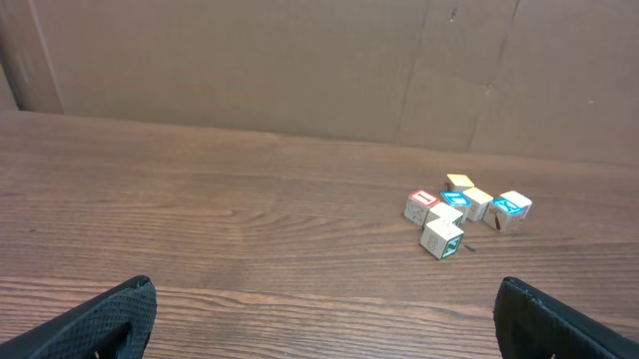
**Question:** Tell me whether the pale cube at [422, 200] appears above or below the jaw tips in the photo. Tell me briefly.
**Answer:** The pale cube at [422, 200] appears above the jaw tips in the photo.

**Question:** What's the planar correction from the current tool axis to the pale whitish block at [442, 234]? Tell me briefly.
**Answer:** You'd move 13.1 centimeters right and 13.4 centimeters down.

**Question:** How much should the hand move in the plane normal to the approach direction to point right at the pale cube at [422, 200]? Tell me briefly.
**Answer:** The gripper should go 12.7 centimeters right and 12.8 centimeters down.

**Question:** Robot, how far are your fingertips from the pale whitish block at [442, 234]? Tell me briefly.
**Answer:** Looks like 28.7 centimeters.

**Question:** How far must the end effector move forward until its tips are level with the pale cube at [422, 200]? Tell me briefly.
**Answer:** 28.1 centimeters from the fingertips.

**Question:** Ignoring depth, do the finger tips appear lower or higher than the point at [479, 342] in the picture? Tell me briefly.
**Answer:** The finger tips are higher in the picture.

